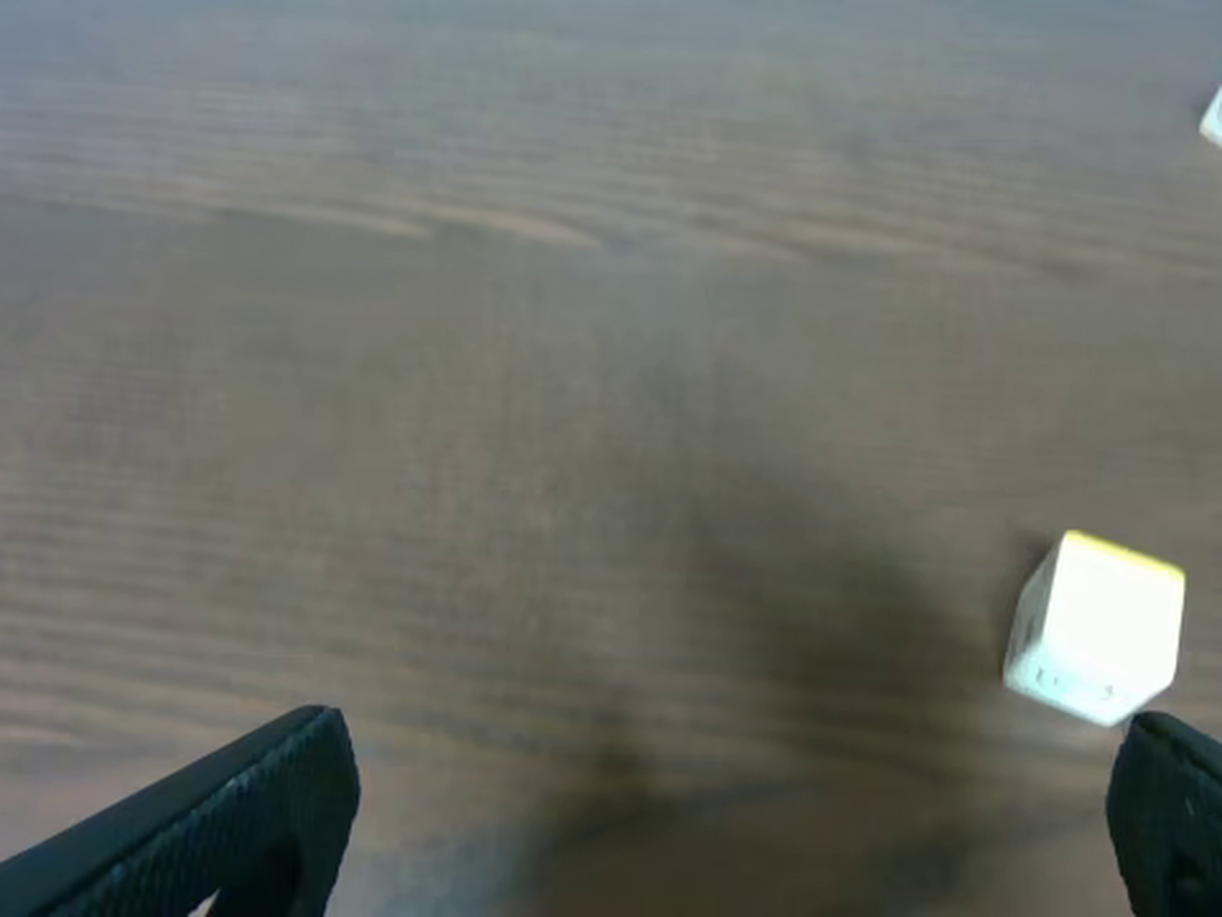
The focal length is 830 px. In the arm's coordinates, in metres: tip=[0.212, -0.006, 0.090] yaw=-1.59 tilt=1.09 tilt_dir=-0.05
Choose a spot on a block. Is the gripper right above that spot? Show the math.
Block: at (1090, 661)
Spot straight below the gripper: (686, 894)
Gap right in the picture: about 0.087 m
Gap up in the picture: about 0.044 m
Picture right, in the arm's axes = (cos(yaw), sin(yaw)) = (cos(-1.59), sin(-1.59)) = (-0.019, -1.000)
Picture up, in the arm's axes = (-sin(yaw), cos(yaw)) = (1.000, -0.019)
Move = gap right * picture right + gap up * picture up = 0.087 * (-0.019, -1.000) + 0.044 * (1.000, -0.019) = (0.042, -0.088) m
New position = tip + move = (0.212, -0.006) + (0.042, -0.088) = (0.254, -0.094) m
Length of the move = sqrt(0.042^2 + (-0.088)^2) = 0.098 m
Lined up (within 0.02 m)? 0.098 >= 0.02, so no
